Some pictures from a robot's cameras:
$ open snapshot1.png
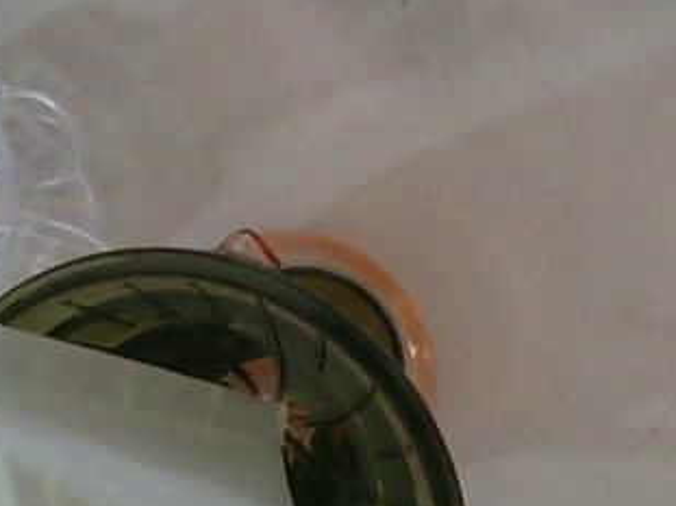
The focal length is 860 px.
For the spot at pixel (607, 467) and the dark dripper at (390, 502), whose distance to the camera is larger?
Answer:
In this photo, of the spot at pixel (607, 467) and the dark dripper at (390, 502), the more distant one is the spot at pixel (607, 467).
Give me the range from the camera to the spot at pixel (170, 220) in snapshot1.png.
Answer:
Seen from the camera, the spot at pixel (170, 220) in snapshot1.png lies at a depth of 31 cm.
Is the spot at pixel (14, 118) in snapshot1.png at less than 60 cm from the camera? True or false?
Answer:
True
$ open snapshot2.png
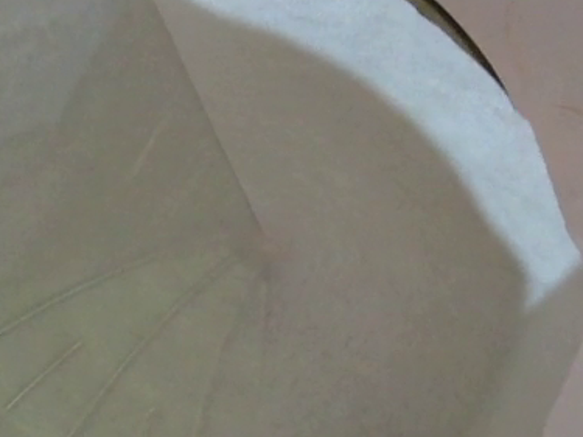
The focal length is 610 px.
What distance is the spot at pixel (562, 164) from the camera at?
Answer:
The distance between the camera and the spot at pixel (562, 164) comes out to 24 cm.
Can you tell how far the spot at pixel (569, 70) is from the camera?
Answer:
From where the picture was taken, the spot at pixel (569, 70) is about 24 cm away.
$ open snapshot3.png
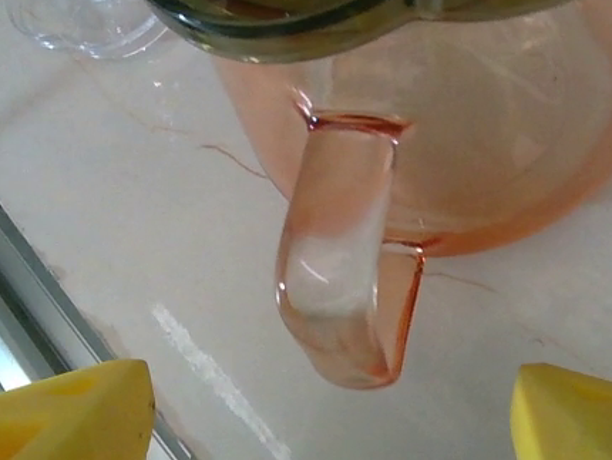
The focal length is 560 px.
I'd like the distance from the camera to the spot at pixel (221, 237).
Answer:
Seen from the camera, the spot at pixel (221, 237) lies at a depth of 17 cm.
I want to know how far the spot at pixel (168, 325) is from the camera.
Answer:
The spot at pixel (168, 325) has a depth from the camera of 16 cm.
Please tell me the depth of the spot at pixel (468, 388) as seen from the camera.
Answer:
In this image, the depth of the spot at pixel (468, 388) is roughly 13 cm.
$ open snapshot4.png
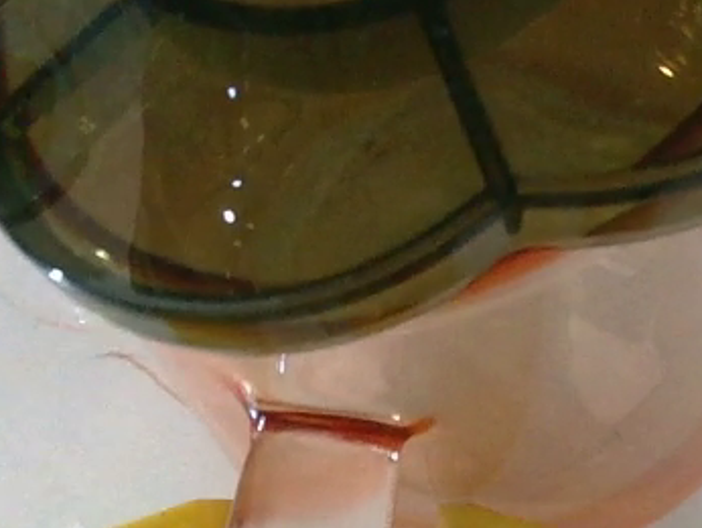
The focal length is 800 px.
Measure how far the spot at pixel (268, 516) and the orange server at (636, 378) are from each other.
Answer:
The distance separating the spot at pixel (268, 516) and the orange server at (636, 378) is roughly 8 cm.
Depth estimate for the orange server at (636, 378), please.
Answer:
The camera depth at the orange server at (636, 378) is 13 cm.
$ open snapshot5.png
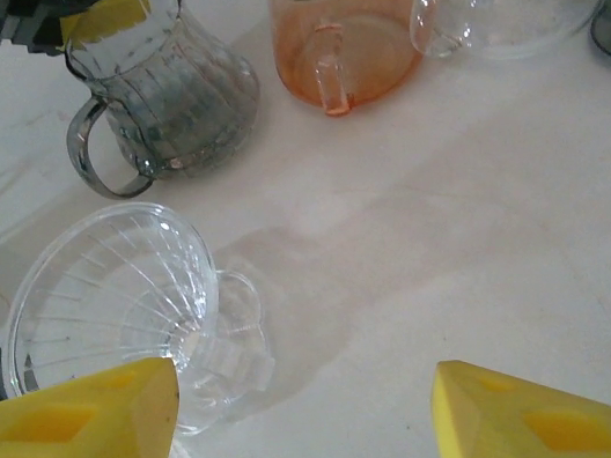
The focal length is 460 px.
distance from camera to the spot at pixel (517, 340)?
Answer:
The spot at pixel (517, 340) appears at a camera distance of 22 cm.
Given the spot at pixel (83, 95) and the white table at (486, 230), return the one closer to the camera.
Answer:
Looking at the spot at pixel (83, 95) and the white table at (486, 230), what sits nearer the lens is the white table at (486, 230).
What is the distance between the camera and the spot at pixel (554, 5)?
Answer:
The range from the camera to the spot at pixel (554, 5) is 28 cm.
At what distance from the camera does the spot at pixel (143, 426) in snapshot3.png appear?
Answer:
The range from the camera to the spot at pixel (143, 426) in snapshot3.png is 9 cm.
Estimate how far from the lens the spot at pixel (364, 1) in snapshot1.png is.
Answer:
In camera coordinates, the spot at pixel (364, 1) in snapshot1.png has a depth of 30 cm.
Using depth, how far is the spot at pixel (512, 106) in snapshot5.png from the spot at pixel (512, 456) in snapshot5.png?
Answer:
The 3D distance between the spot at pixel (512, 106) in snapshot5.png and the spot at pixel (512, 456) in snapshot5.png comes to 25 cm.
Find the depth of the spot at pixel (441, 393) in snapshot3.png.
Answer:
The spot at pixel (441, 393) in snapshot3.png is at a depth of 14 cm.
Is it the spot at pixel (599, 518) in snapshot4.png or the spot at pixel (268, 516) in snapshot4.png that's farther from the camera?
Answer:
Between the spot at pixel (268, 516) in snapshot4.png and the spot at pixel (599, 518) in snapshot4.png, the one that lies farther from the camera is the spot at pixel (599, 518) in snapshot4.png.
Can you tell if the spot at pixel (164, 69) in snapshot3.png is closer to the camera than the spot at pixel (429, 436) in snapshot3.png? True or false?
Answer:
False
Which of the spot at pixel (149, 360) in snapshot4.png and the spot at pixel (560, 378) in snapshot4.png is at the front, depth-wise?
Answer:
Looking at the spot at pixel (149, 360) in snapshot4.png and the spot at pixel (560, 378) in snapshot4.png, what sits nearer the lens is the spot at pixel (560, 378) in snapshot4.png.
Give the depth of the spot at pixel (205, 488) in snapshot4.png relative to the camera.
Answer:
From the lens, the spot at pixel (205, 488) in snapshot4.png is about 15 cm away.
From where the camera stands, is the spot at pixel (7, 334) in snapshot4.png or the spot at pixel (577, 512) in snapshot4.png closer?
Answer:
For the spot at pixel (7, 334) in snapshot4.png versus the spot at pixel (577, 512) in snapshot4.png, closer to the camera is the spot at pixel (577, 512) in snapshot4.png.
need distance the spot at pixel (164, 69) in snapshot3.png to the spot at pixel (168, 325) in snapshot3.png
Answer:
The 3D distance between the spot at pixel (164, 69) in snapshot3.png and the spot at pixel (168, 325) in snapshot3.png comes to 9 cm.
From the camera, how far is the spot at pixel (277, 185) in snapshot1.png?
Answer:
The spot at pixel (277, 185) in snapshot1.png is at a depth of 31 cm.
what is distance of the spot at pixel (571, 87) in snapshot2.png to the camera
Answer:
The spot at pixel (571, 87) in snapshot2.png has a depth from the camera of 24 cm.
